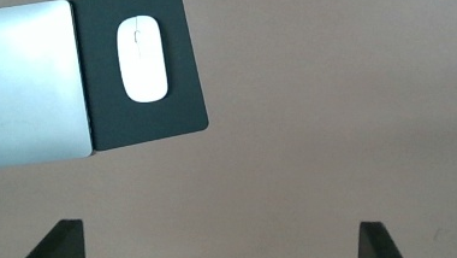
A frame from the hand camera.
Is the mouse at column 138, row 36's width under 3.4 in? yes
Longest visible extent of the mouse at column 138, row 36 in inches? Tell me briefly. Approximately 4.5 in.
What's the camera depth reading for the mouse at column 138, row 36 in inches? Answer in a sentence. It's roughly 24.2 in from the lens.
